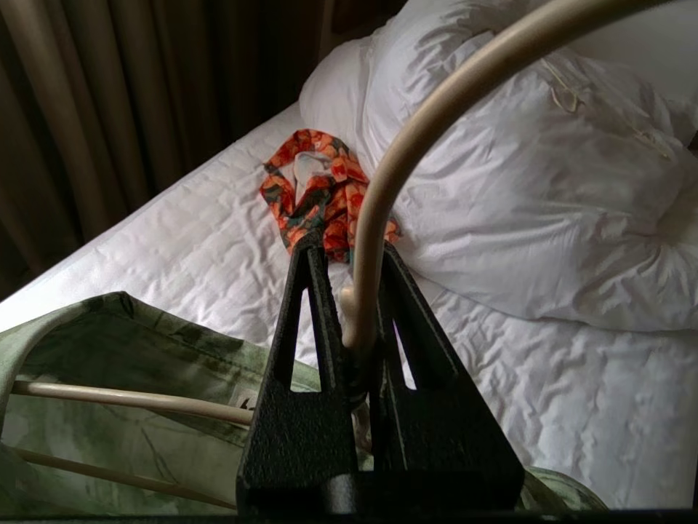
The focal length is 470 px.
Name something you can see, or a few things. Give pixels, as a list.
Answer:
- hanger (422, 124)

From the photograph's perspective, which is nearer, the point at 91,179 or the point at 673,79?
the point at 673,79

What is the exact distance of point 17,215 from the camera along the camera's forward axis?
1531 mm

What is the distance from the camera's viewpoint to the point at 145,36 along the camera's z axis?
1.493 metres

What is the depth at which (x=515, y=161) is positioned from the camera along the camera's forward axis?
86.8 cm

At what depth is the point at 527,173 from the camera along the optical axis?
868mm

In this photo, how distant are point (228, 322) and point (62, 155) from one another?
1054 mm

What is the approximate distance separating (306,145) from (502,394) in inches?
28.58

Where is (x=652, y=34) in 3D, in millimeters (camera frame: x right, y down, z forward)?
(684, -515, 1113)

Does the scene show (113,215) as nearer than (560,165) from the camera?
No

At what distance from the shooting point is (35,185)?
1.553 meters

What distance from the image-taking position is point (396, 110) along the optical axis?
964 millimetres

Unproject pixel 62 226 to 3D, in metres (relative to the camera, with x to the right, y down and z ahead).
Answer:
(-1.095, -0.135, 1.685)

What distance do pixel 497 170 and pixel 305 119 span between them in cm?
61.4

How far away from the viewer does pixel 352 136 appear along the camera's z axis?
43.44 inches

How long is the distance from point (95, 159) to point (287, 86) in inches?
36.65

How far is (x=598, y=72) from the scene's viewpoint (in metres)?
1.062

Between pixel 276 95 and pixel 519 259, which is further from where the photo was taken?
pixel 276 95
